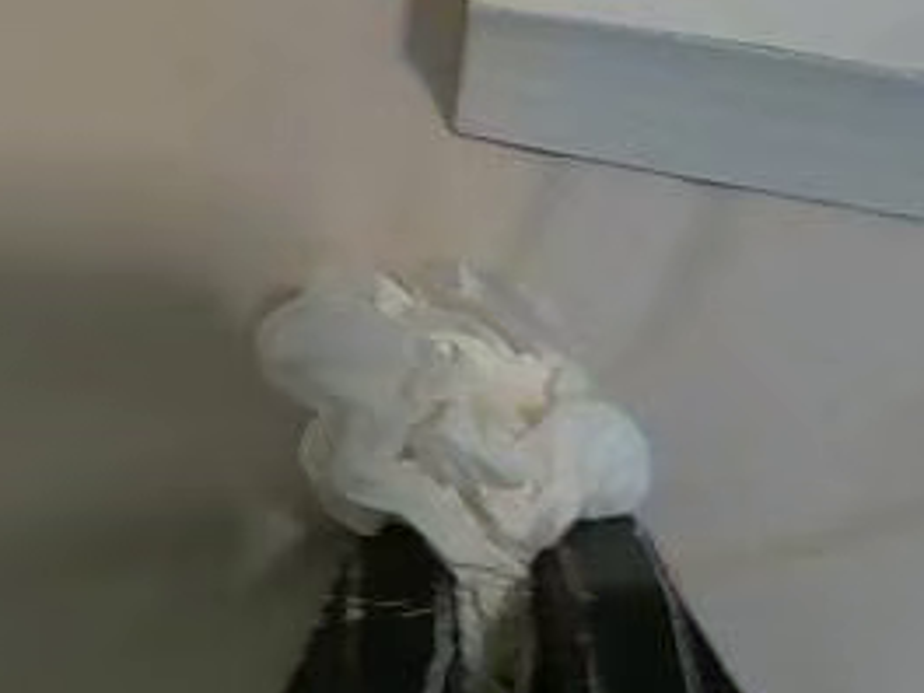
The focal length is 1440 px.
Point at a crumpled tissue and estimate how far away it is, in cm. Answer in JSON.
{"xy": [453, 411], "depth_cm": 9.2}
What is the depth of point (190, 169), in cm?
11.8
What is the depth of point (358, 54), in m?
0.126
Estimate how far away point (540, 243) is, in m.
0.112
